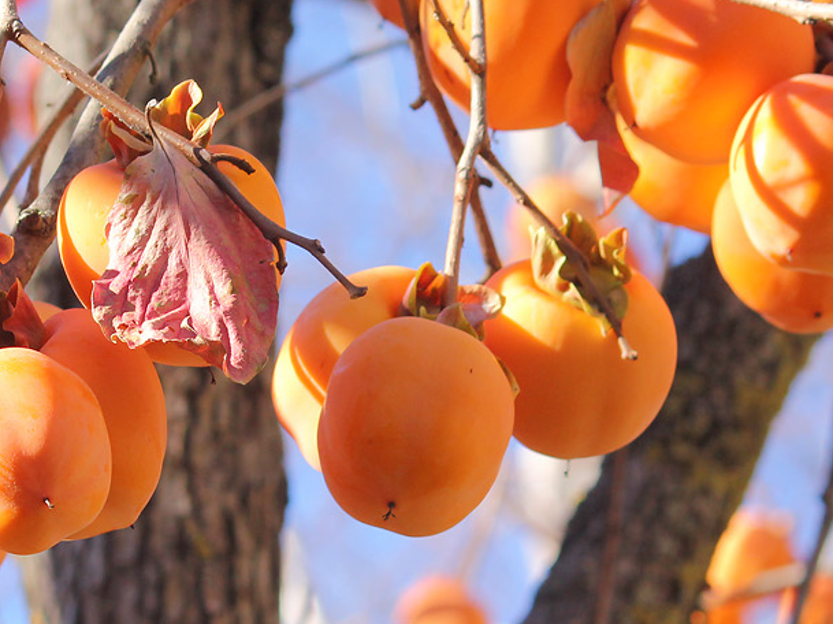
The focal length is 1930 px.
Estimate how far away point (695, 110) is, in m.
0.604
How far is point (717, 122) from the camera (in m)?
0.607
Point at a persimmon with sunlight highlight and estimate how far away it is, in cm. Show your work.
Location: (580, 348)
Endpoints: (565, 221), (595, 457)
Apparent size = √((595 - 565)² + (457 - 221)²) = 238 px
Physical size ≈ 7.4 cm
Distance from the camera = focal length · physical size / apparent size = 1930 · 7.4 / 238 = 60.0 cm
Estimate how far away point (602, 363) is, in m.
0.594
